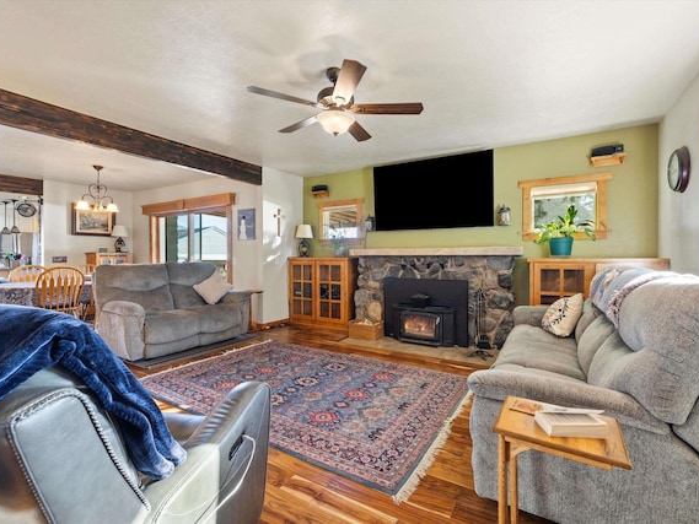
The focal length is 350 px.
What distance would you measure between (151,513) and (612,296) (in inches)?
97.9

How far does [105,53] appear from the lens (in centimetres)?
230

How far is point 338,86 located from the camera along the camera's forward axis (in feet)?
7.27

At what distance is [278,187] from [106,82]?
2870 millimetres

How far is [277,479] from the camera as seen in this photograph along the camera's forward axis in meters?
1.77

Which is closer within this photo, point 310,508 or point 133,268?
point 310,508

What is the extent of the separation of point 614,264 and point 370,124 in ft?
9.18

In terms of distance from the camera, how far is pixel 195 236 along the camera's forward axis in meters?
6.56

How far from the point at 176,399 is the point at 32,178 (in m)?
5.59

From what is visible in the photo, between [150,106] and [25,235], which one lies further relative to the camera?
[25,235]

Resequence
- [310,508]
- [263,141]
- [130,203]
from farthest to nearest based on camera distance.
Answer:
[130,203], [263,141], [310,508]

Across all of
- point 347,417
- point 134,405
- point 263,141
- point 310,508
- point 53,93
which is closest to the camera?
point 134,405

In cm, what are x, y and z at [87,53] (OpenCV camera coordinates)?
(-169, -135, 230)

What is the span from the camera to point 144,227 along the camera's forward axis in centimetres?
704

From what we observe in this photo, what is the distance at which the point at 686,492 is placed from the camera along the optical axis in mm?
1161

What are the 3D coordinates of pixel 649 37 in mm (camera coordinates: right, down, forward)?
(1832, -1373, 2077)

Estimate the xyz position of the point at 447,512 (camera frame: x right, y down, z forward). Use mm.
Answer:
(430, 1092, 1509)

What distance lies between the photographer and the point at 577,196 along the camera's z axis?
3873 mm

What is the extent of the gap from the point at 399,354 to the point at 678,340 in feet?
9.39

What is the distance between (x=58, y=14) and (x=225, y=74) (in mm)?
918

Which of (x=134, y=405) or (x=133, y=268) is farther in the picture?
(x=133, y=268)

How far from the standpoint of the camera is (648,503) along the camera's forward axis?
1213mm

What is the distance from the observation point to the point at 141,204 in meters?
7.05
